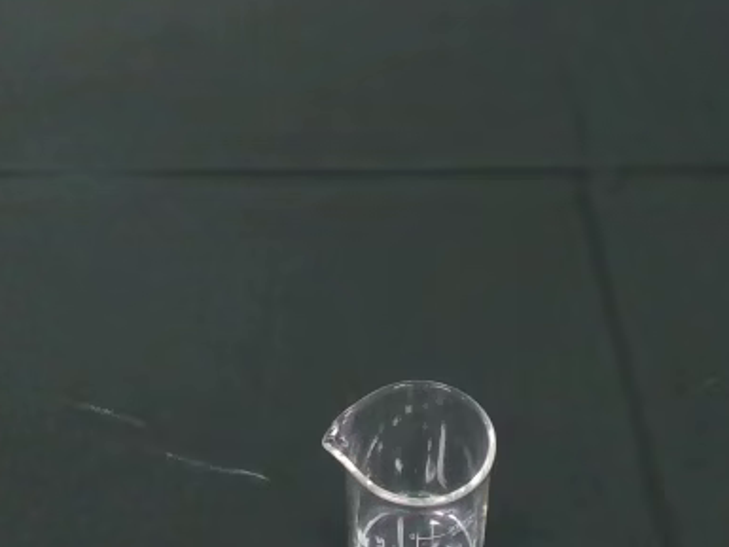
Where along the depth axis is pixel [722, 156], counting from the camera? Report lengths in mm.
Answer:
Depth: 810 millimeters.
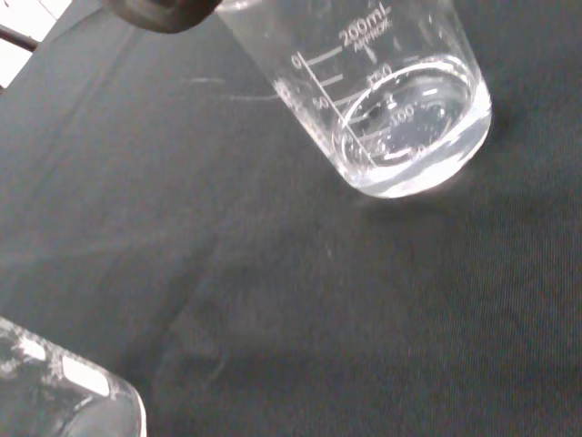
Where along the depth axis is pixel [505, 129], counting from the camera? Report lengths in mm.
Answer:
Depth: 205 millimeters.
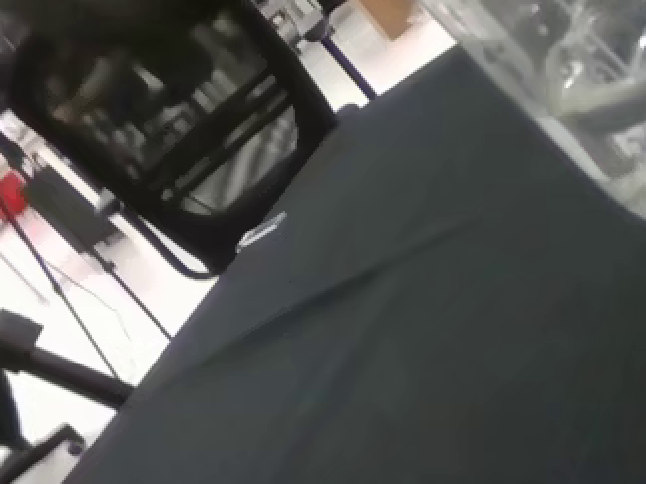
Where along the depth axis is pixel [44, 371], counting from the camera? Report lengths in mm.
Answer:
Depth: 803 millimeters.
